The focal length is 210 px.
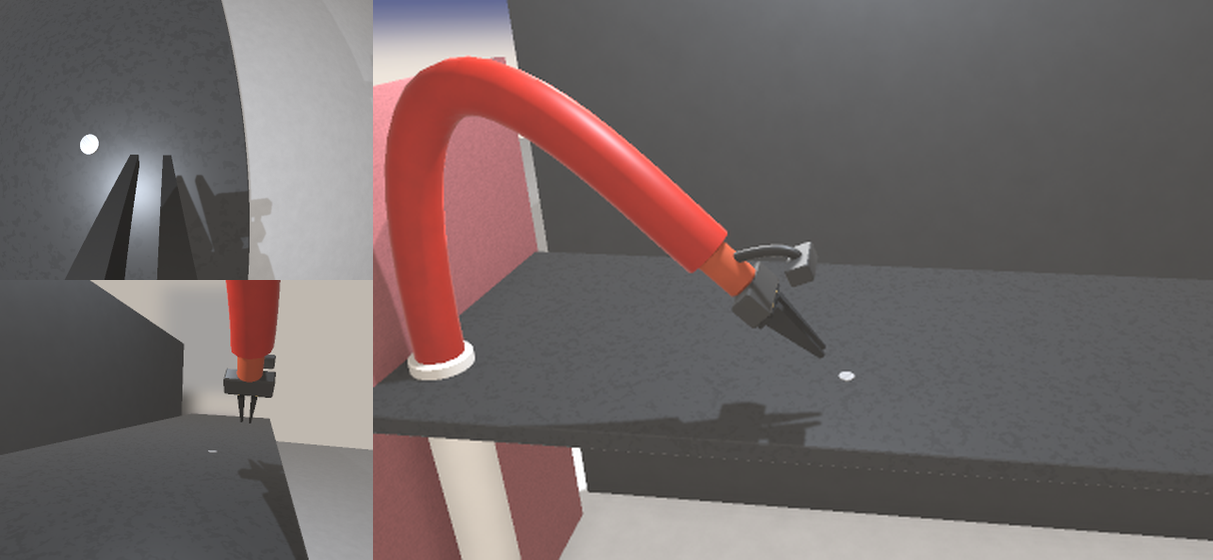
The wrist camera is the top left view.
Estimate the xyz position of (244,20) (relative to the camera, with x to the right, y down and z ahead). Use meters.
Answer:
(0.405, -0.786, 1.223)

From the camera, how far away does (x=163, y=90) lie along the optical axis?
23.2cm

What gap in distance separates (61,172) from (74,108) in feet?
0.25

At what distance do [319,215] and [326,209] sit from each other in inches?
2.20

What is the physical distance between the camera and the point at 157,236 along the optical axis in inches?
7.48

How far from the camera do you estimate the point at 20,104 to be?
8.83 inches

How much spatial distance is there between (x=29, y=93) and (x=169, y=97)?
197mm

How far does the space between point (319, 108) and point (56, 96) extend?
1.25 m

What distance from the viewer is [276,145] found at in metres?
0.99

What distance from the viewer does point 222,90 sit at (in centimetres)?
23.3

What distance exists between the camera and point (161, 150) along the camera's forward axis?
0.700 ft

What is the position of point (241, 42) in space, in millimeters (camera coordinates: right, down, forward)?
(347, -586, 1166)

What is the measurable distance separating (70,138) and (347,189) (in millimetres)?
1282

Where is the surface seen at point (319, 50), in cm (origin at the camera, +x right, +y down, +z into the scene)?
(93.3, -58.0, 117.6)

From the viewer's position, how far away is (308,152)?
982mm

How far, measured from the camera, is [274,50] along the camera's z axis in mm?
1156

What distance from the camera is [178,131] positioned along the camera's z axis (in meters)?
0.22
